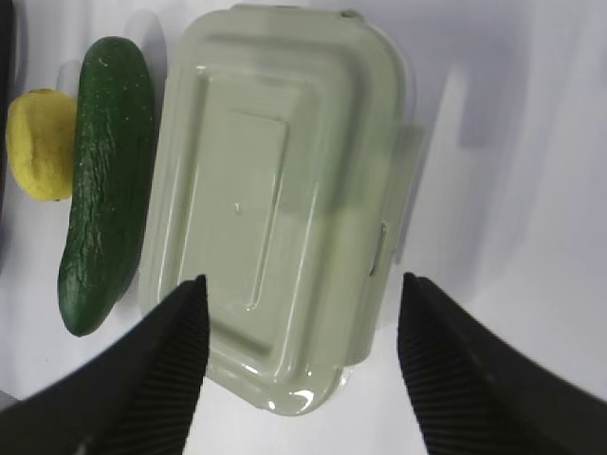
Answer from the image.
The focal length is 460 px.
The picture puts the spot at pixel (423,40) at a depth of 7.5 inches.
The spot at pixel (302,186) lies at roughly 6.0 inches from the camera.
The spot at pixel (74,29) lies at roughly 12.1 inches from the camera.
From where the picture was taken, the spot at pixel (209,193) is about 6.9 inches away.
